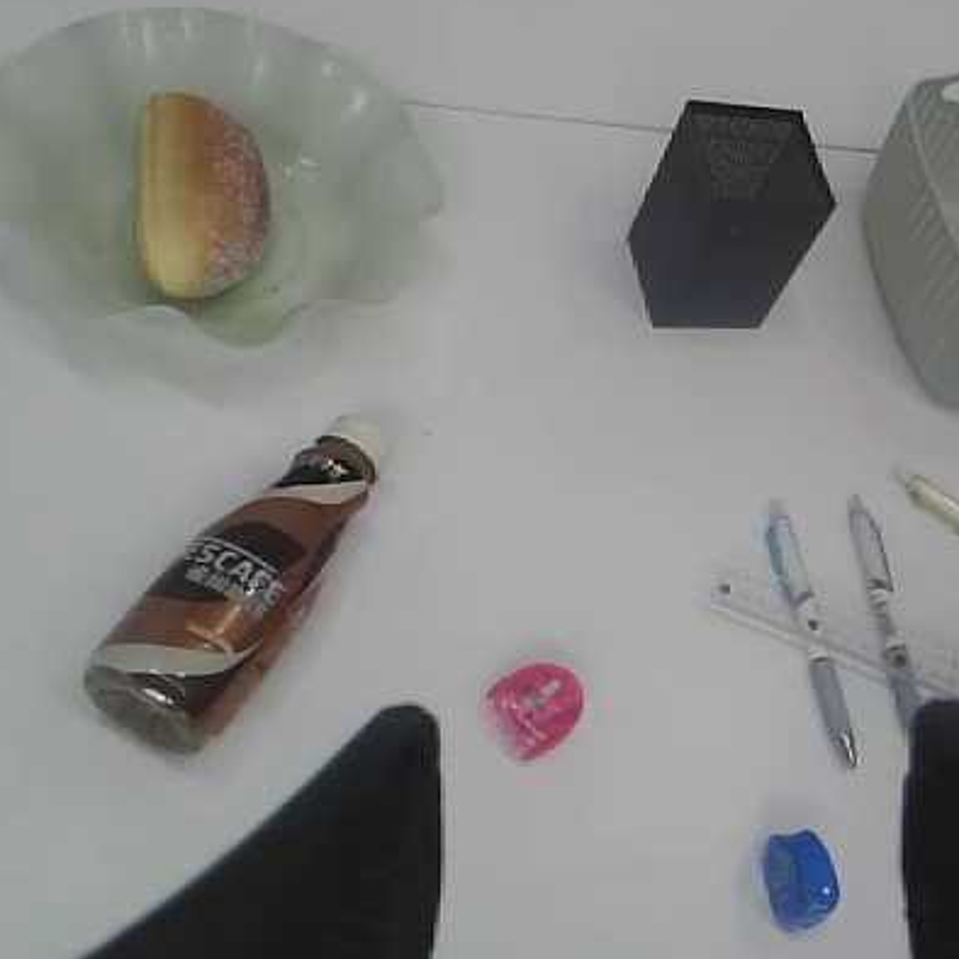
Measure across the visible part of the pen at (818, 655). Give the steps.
Real size ≈ 14.6 cm
Edge pixels: (769, 506), (854, 765)
Apparent size = √((854 − 769)² + (765 − 506)²) = 273 px
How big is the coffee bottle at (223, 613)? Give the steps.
Real size ≈ 16.5 cm
Edge pixels: (128, 726), (378, 431)
Apparent size = √((378 − 128)² + (726 − 431)²) = 387 px
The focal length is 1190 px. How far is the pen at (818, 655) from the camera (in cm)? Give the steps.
Distance = focal length × real size ÷ apparent size = 1190 × 14.6 ÷ 273 = 63.6 cm
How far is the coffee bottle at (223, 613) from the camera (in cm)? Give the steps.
Distance = focal length × real size ÷ apparent size = 1190 × 16.5 ÷ 387 = 50.7 cm
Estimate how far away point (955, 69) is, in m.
0.931
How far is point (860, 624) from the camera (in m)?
0.633
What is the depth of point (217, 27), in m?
0.642
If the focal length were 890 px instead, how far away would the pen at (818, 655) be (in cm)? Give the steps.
Distance = focal length × real size ÷ apparent size = 890 × 14.6 ÷ 273 = 47.6 cm
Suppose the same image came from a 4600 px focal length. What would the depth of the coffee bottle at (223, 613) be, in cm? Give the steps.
Distance = focal length × real size ÷ apparent size = 4600 × 16.5 ÷ 387 = 196.1 cm
